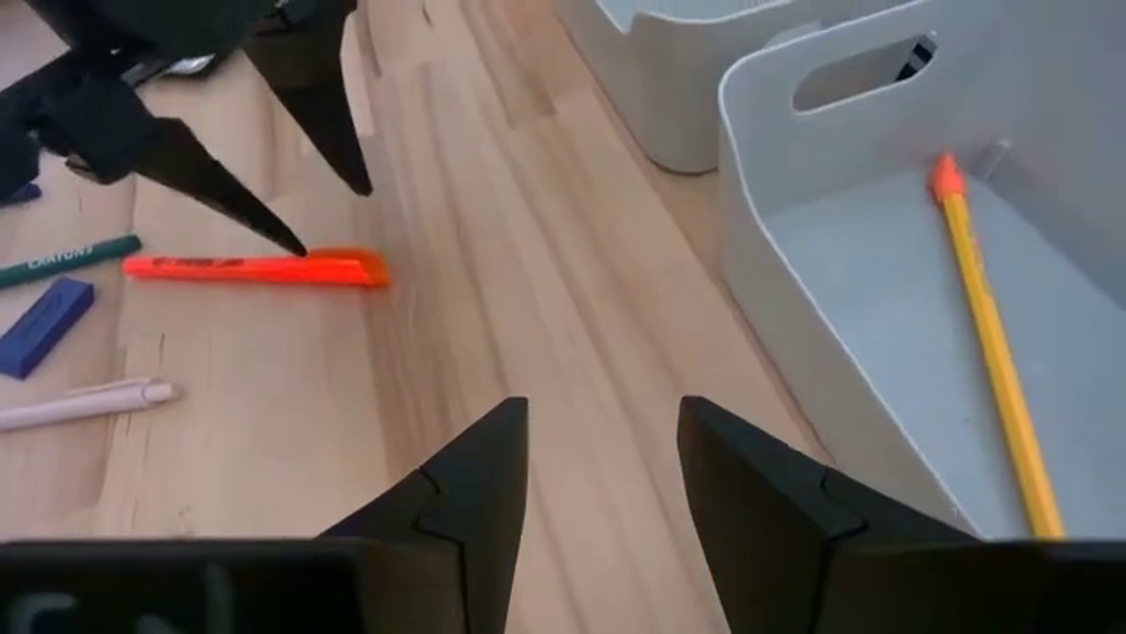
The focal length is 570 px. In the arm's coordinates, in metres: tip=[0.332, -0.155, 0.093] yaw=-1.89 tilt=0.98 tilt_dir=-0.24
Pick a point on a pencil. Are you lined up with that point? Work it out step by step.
Pencil: pixel (989, 335)
Spot straight below the gripper: (623, 545)
Gap right in the picture ≈ 0.133 m
Gap up in the picture ≈ 0.064 m
Picture right, in the arm's axes = (cos(yaw), sin(yaw)) = (cos(-1.89), sin(-1.89)) = (-0.314, -0.949)
Picture up, in the arm's axes = (-sin(yaw), cos(yaw)) = (0.949, -0.314)
Move = gap right × picture right + gap up × picture up = 0.133 × (-0.314, -0.949) + 0.064 × (0.949, -0.314) = (0.019, -0.146) m
Target = tip + move = (0.332, -0.155) + (0.019, -0.146) = (0.351, -0.301) m
Length of the move = √(0.019² + (-0.146)²) = 0.147 m
Lined up (within 0.02 m)? 0.147 ≥ 0.02, so no
